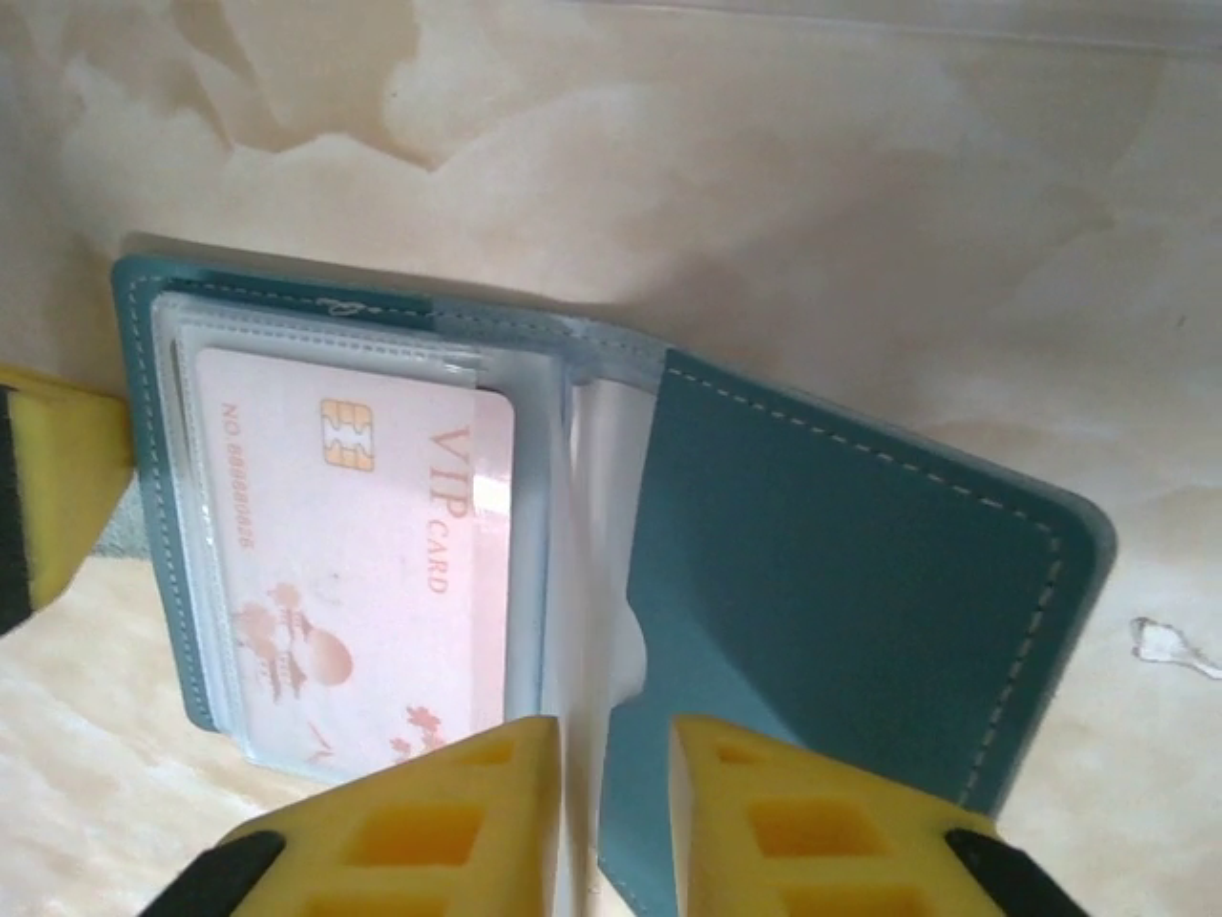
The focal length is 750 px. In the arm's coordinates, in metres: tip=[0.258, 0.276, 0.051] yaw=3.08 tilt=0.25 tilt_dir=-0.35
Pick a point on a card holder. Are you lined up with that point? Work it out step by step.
Card holder: pixel (841, 612)
Going straight down, the gripper lands at: (651, 641)
Error right in the image ≈ 0.025 m
Error up in the image ≈ 0.018 m
Image right, in the arm's axes = (cos(yaw), sin(yaw)) = (cos(3.08), sin(3.08)) = (-0.998, 0.062)
Image up, in the arm's axes = (-sin(yaw), cos(yaw)) = (-0.062, -0.998)
Move = error right · image right + error up · image up = 0.025 · (-0.998, 0.062) + 0.018 · (-0.062, -0.998) = (-0.026, -0.016) m
Goal = tip + move = (0.258, 0.276) + (-0.026, -0.016) = (0.232, 0.260) m
Distance to move = √((-0.026)² + (-0.016)²) = 0.031 m
Lined up (within 0.02 m)? 0.031 ≥ 0.02, so no
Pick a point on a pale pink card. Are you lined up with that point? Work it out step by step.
Pale pink card: pixel (356, 535)
Going straight down, the gripper lands at: (651, 641)
Error right in the image ≈ -0.052 m
Error up in the image ≈ 0.010 m
Image right, in the arm's axes = (cos(yaw), sin(yaw)) = (cos(3.08), sin(3.08)) = (-0.998, 0.062)
Image up, in the arm's axes = (-sin(yaw), cos(yaw)) = (-0.062, -0.998)
Move = error right · image right + error up · image up = -0.052 · (-0.998, 0.062) + 0.010 · (-0.062, -0.998) = (0.051, -0.013) m
Goal = tip + move = (0.258, 0.276) + (0.051, -0.013) = (0.309, 0.263) m
Distance to move = √(0.051² + (-0.013)²) = 0.053 m
Lined up (within 0.02 m)? 0.053 ≥ 0.02, so no
